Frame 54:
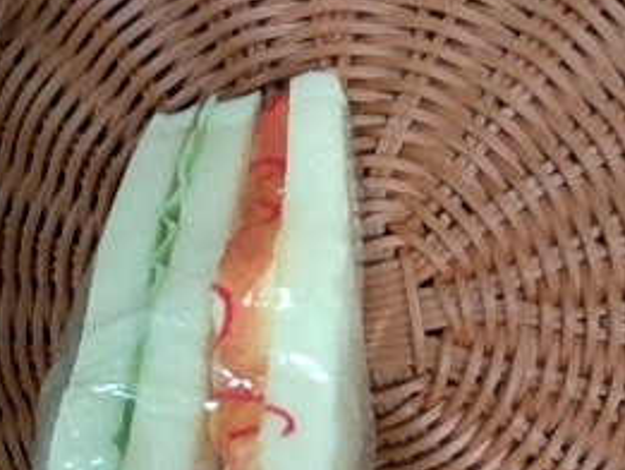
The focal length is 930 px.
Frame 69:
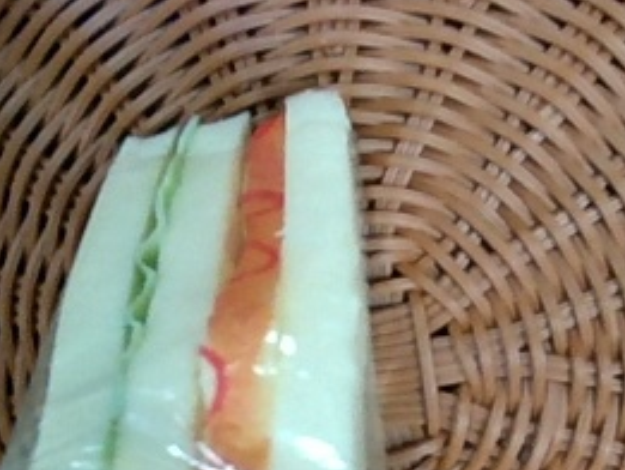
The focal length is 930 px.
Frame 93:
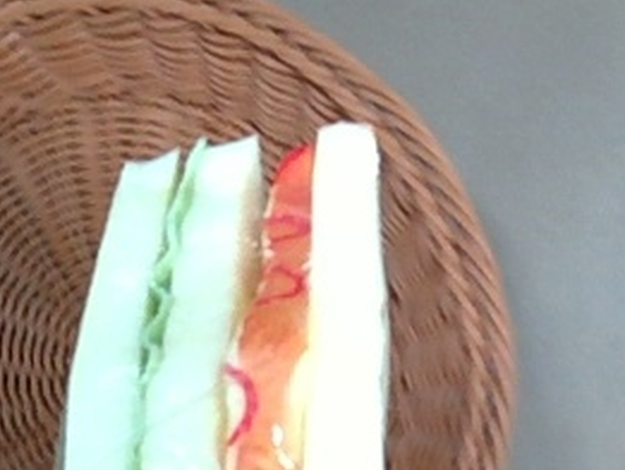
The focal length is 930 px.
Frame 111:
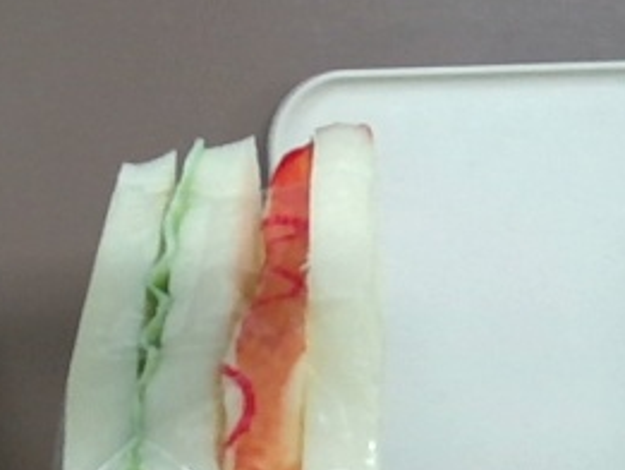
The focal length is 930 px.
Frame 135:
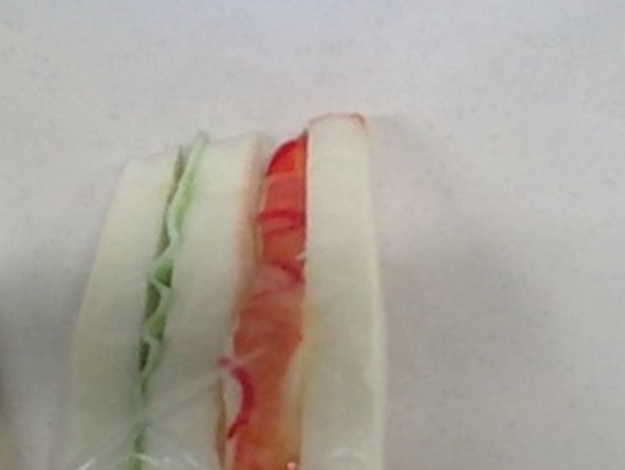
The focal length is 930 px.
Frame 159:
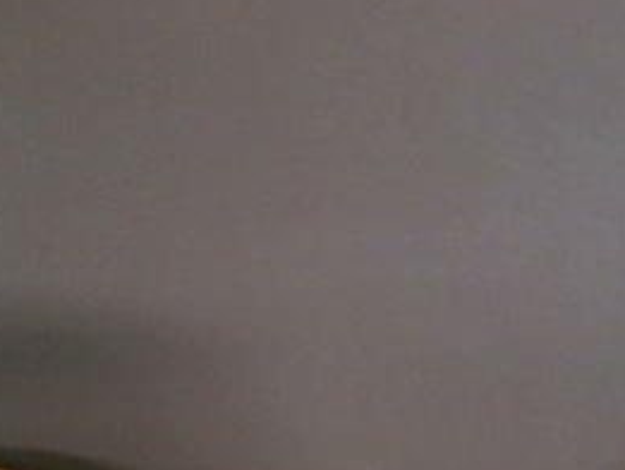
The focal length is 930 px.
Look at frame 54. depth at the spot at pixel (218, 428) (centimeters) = 15.1
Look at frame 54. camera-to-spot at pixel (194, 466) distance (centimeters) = 14.7
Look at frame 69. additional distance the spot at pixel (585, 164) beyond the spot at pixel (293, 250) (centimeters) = 3.7
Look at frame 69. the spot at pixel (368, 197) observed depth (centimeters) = 19.2
